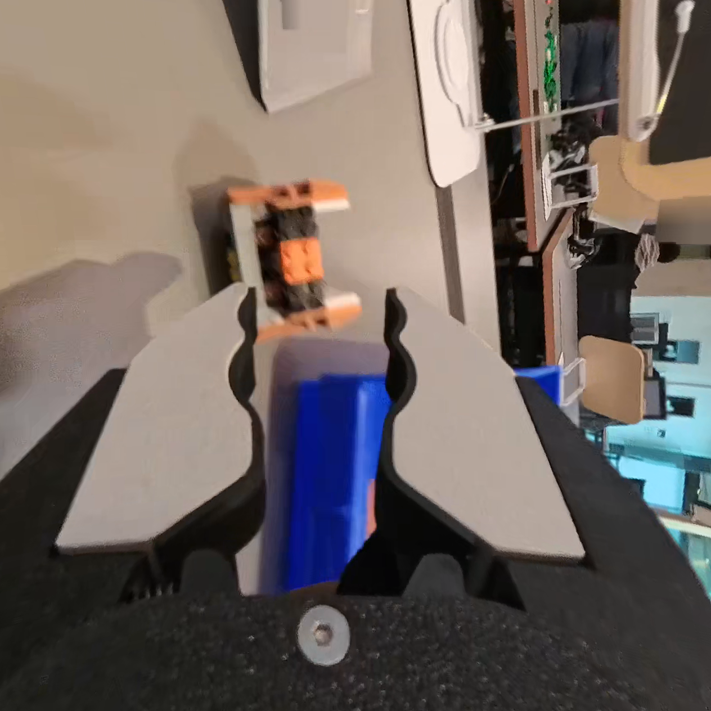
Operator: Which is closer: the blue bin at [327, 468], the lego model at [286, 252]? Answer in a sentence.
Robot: Of the blue bin at [327, 468] and the lego model at [286, 252], the camera is closer to the lego model.
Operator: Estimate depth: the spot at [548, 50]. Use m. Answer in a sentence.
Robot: The spot at [548, 50] lies at roughly 1.643 m from the camera.
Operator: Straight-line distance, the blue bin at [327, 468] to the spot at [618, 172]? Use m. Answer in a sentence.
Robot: In the real scene, the blue bin at [327, 468] and the spot at [618, 172] are separated by 1.776 m, point to point.
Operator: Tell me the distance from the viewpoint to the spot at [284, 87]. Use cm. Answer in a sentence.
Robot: In camera coordinates, the spot at [284, 87] has a depth of 22.0 cm.
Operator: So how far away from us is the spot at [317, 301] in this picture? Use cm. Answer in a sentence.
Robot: Relative to the camera, the spot at [317, 301] sits at a depth of 19.1 cm.
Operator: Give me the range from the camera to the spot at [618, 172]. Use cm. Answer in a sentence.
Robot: The spot at [618, 172] lies at roughly 158.1 cm from the camera.
